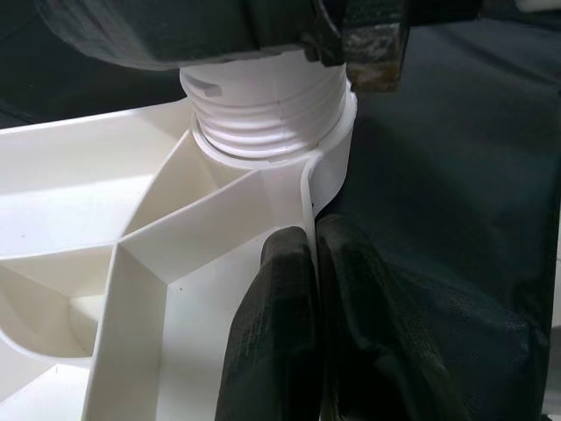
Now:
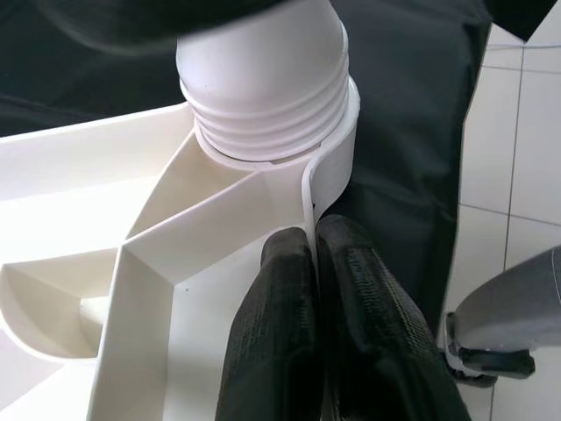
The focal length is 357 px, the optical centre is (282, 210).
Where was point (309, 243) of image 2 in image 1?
on the gripper
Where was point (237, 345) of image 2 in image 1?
on the gripper
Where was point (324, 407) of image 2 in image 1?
on the gripper
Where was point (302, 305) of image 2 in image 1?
on the gripper
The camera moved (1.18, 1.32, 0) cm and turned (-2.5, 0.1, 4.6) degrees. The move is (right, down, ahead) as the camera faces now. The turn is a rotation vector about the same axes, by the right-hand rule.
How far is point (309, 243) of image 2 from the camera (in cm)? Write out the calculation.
In image 1: it moves with the camera, so can't triangulate
Depth by eye: about 8.9 cm
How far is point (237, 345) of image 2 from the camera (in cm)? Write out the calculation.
In image 1: it moves with the camera, so can't triangulate
Depth by eye: about 6.2 cm
